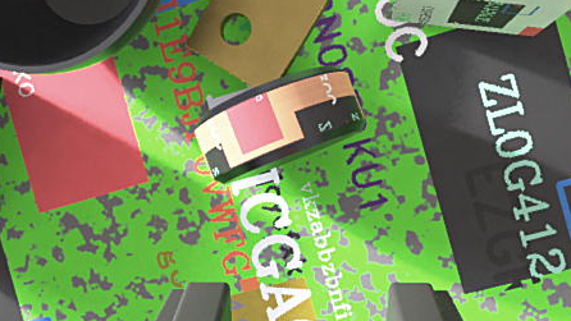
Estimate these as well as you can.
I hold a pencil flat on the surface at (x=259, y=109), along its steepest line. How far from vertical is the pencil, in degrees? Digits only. 90
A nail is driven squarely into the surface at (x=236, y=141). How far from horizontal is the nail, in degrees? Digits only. 67
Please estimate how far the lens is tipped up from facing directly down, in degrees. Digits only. 9
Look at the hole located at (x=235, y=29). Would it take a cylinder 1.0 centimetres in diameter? Yep
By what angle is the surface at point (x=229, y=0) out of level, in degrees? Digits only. 0
